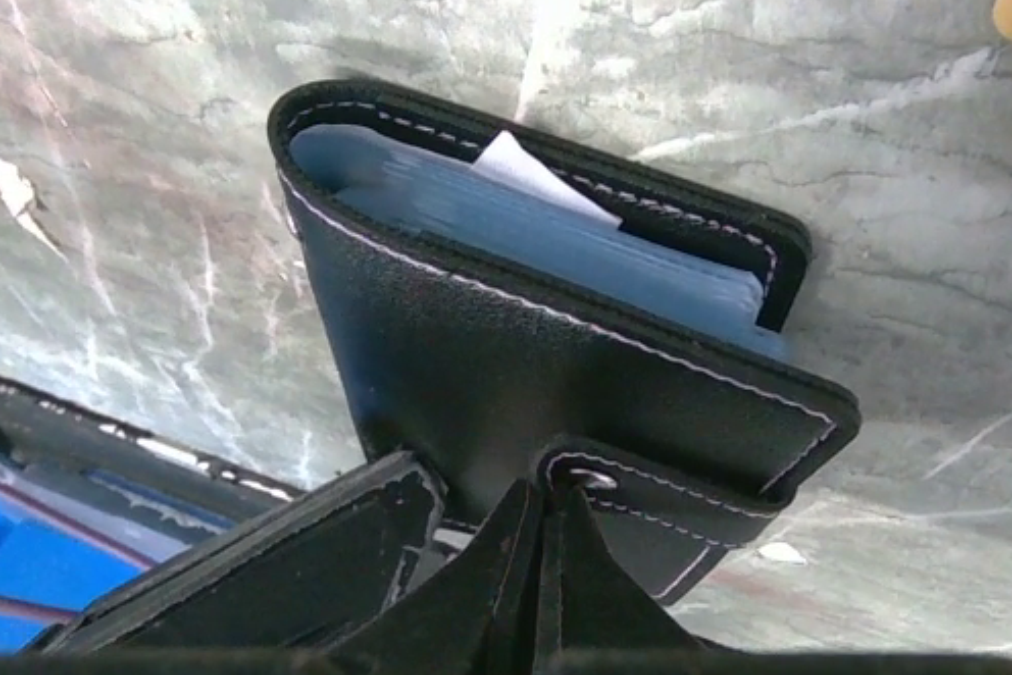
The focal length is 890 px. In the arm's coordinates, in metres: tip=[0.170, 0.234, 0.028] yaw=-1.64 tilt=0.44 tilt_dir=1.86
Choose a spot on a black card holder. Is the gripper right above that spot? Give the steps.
Black card holder: at (513, 376)
Where the gripper would land: (596, 396)
Gap right in the image ≈ -0.006 m
Gap up in the image ≈ 0.029 m
Image right, in the arm's axes = (cos(yaw), sin(yaw)) = (cos(-1.64), sin(-1.64)) = (-0.069, -0.998)
Image up, in the arm's axes = (-sin(yaw), cos(yaw)) = (0.998, -0.069)
Move = gap right · image right + gap up · image up = -0.006 · (-0.069, -0.998) + 0.029 · (0.998, -0.069) = (0.029, 0.004) m
New position = tip + move = (0.170, 0.234) + (0.029, 0.004) = (0.199, 0.238) m
Length of the move = √(0.029² + 0.004²) = 0.029 m
Lined up (within 0.02 m)? 0.029 ≥ 0.02, so no
